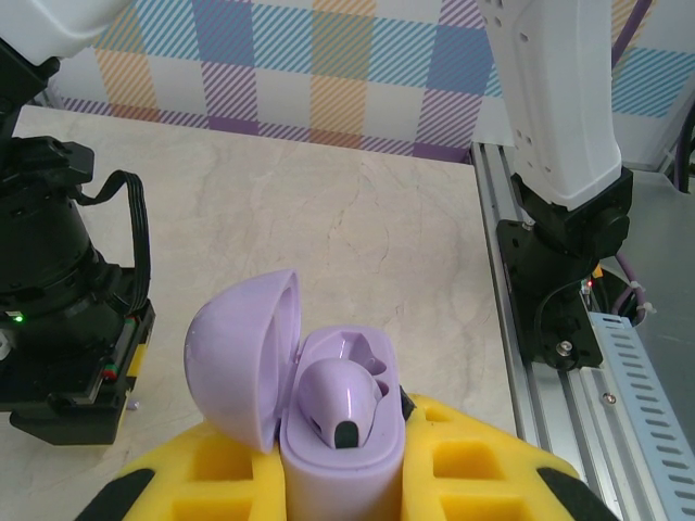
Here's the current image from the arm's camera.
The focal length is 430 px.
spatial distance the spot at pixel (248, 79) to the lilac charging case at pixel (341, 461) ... 70.3 centimeters
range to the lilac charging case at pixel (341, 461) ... 6.1 centimeters
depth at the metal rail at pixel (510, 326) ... 40.4 centimeters
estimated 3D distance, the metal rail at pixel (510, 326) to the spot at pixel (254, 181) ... 35.4 centimeters
